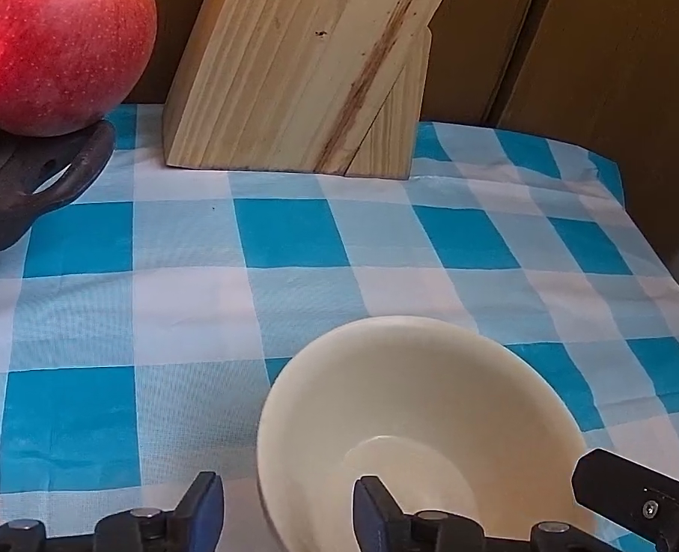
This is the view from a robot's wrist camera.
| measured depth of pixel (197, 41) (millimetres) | 292 |
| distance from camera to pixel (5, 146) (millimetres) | 197 |
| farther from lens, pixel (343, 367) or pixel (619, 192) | pixel (619, 192) |
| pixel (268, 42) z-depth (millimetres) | 279 |
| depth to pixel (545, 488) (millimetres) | 164 |
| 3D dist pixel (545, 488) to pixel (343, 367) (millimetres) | 78 |
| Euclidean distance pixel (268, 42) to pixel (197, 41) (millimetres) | 45 |
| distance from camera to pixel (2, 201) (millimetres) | 176 |
